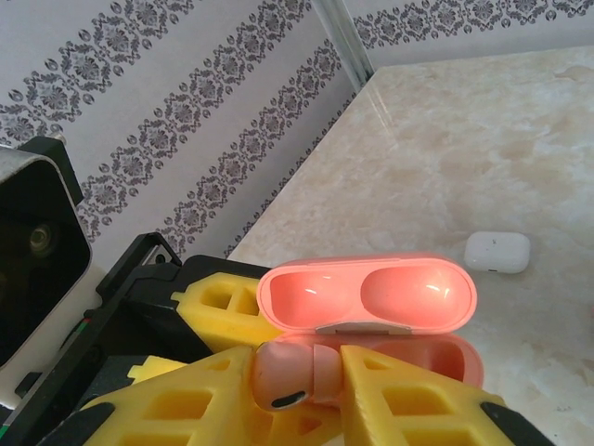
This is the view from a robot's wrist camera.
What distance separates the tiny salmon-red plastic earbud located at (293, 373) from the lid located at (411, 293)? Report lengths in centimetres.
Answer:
3.9 cm.
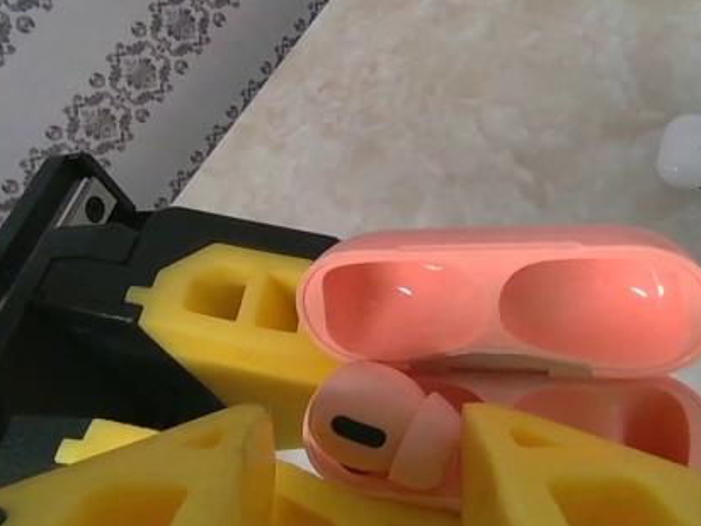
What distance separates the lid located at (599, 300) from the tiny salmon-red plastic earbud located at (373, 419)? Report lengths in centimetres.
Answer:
3.6 cm.
